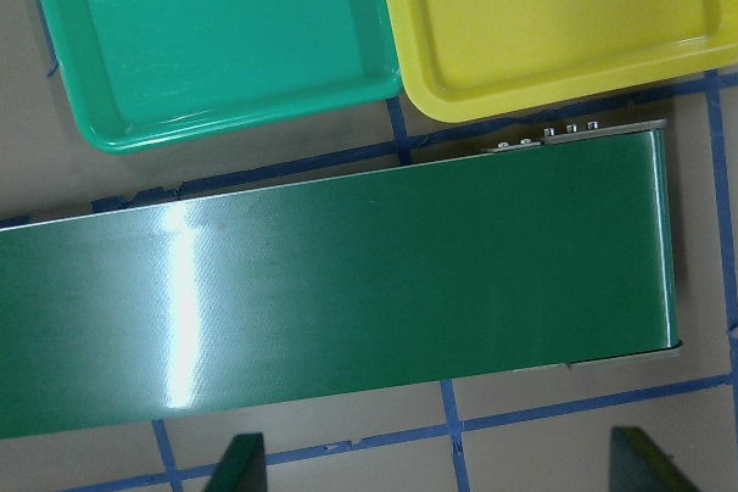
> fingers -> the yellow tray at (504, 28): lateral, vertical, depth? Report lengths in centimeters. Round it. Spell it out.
seven centimetres right; eighteen centimetres up; twenty-eight centimetres forward
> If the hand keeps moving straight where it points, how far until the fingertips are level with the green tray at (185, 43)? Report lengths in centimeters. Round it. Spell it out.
twenty-eight centimetres
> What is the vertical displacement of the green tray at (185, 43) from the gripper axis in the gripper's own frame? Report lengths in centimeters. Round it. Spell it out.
seventeen centimetres up
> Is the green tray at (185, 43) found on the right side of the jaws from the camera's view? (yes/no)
no
